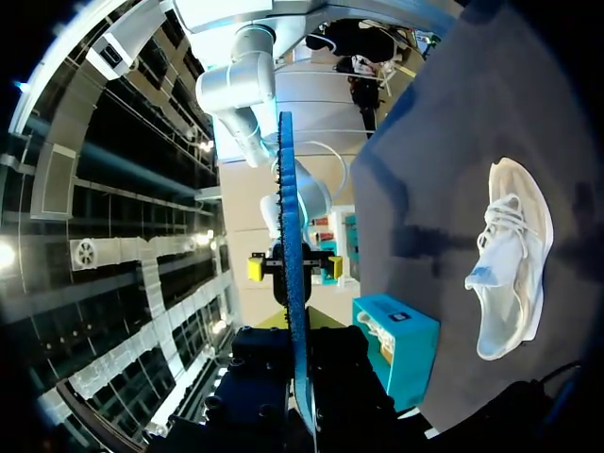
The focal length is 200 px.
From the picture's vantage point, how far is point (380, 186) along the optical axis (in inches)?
27.70

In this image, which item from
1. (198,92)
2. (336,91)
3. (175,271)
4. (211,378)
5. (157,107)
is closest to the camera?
(198,92)

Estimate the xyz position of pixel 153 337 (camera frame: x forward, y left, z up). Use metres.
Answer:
(3.528, 3.768, -2.721)

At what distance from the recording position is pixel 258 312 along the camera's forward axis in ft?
8.149

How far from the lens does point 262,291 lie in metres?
2.445

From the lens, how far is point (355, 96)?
2060mm

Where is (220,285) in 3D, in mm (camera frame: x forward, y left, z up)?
(6824, 2977, -2019)

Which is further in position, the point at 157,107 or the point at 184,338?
the point at 184,338

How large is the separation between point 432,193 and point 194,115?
7.050 meters

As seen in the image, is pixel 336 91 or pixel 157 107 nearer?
pixel 336 91

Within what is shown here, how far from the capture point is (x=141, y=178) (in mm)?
3643

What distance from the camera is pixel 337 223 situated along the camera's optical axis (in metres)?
1.814

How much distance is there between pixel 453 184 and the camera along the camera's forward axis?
33.0 cm

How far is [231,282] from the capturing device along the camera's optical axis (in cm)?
702.3

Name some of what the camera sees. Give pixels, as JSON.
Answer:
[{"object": "insole", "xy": [288, 236]}, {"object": "shoe", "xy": [510, 256]}]

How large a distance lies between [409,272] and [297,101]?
243.3 centimetres

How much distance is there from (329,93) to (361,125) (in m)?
0.619

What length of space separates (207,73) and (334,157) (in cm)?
203.1
